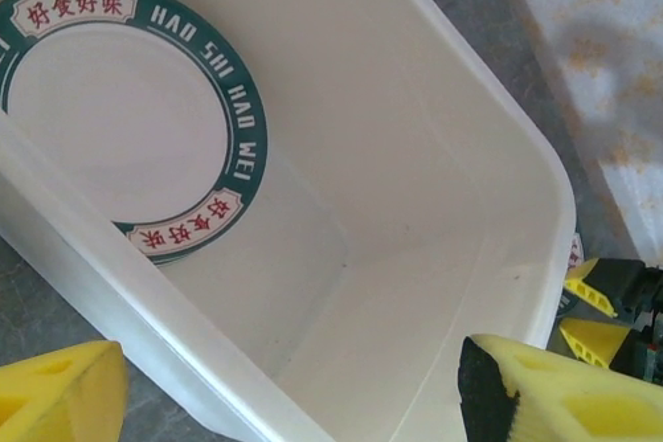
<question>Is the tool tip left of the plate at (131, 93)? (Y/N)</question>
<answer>N</answer>
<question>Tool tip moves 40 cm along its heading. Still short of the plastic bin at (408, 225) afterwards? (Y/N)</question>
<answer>N</answer>
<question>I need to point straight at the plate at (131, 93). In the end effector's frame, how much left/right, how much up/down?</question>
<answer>Left: 10.3 cm; down: 2.8 cm</answer>
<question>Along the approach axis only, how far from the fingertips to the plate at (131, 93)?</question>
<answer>~24.9 cm</answer>
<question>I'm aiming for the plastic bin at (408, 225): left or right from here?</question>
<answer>Right</answer>
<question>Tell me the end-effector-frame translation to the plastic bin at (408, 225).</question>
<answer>Right: 8.4 cm; down: 12.9 cm; forward: 25.6 cm</answer>
